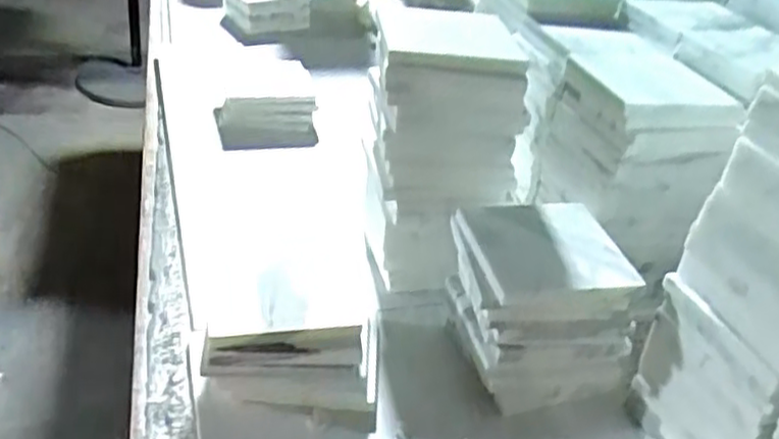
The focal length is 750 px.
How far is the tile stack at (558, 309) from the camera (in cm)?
54.4
